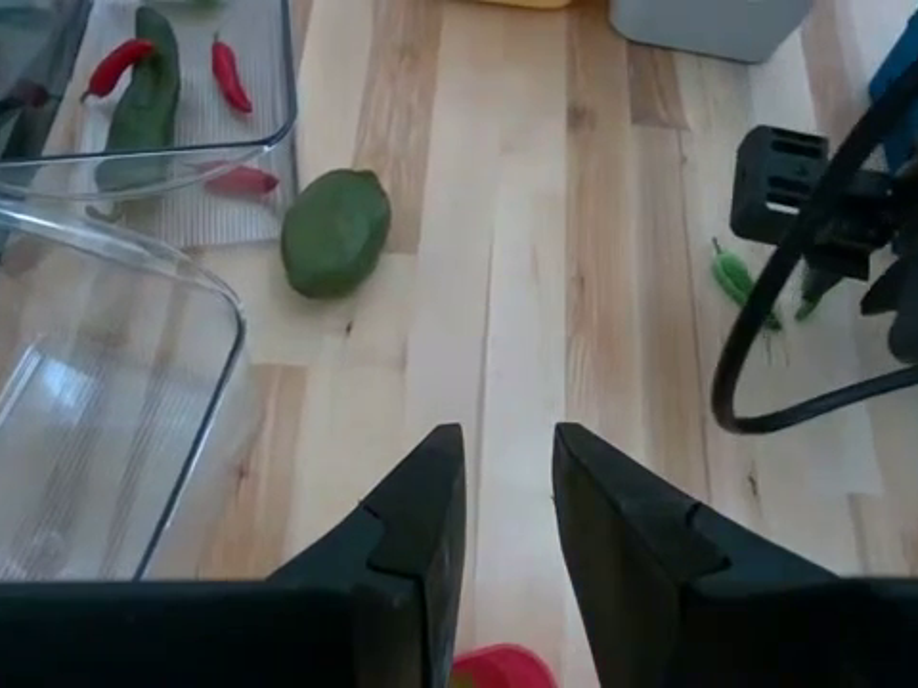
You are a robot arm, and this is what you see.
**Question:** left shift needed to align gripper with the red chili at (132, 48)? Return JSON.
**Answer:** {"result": true}

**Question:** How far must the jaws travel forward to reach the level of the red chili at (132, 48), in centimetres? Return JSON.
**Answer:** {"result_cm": 29.7}

